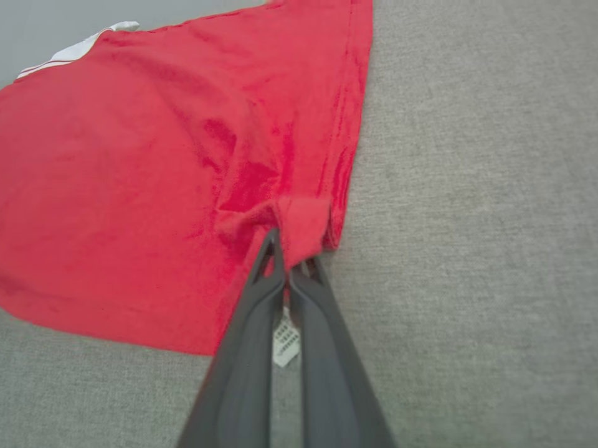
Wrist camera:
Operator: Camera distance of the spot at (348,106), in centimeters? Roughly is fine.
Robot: About 17 centimeters.
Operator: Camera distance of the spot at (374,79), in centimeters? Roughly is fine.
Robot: About 19 centimeters.
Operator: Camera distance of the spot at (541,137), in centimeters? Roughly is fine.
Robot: About 15 centimeters.
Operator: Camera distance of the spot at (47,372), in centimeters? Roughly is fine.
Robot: About 15 centimeters.
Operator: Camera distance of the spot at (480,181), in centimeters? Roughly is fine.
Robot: About 14 centimeters.
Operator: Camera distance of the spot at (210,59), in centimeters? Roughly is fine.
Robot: About 24 centimeters.
